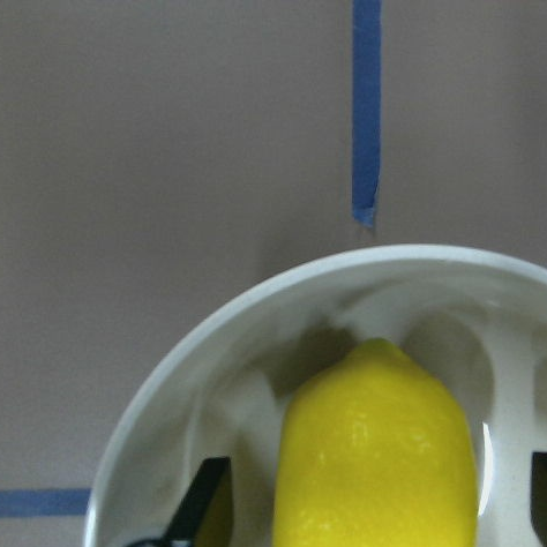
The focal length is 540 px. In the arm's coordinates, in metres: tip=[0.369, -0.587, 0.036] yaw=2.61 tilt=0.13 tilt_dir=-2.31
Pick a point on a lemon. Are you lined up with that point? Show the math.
Lemon: at (377, 476)
Going straight down, the gripper lands at: (377, 470)
Error right in the picture: about -0.002 m
Error up in the picture: about 0.007 m
Picture right, in the arm's axes = (cos(yaw), sin(yaw)) = (cos(2.61), sin(2.61)) = (-0.862, 0.507)
Picture up, in the arm's axes = (-sin(yaw), cos(yaw)) = (-0.507, -0.862)
Move = error right * picture right + error up * picture up = -0.002 * (-0.862, 0.507) + 0.007 * (-0.507, -0.862) = (-0.002, -0.007) m
Goal = tip + move = (0.369, -0.587) + (-0.002, -0.007) = (0.367, -0.594) m
Length of the move = sqrt((-0.002)^2 + (-0.007)^2) = 0.007 m
Lined up (within 0.02 m)? 0.007 < 0.02, so yes
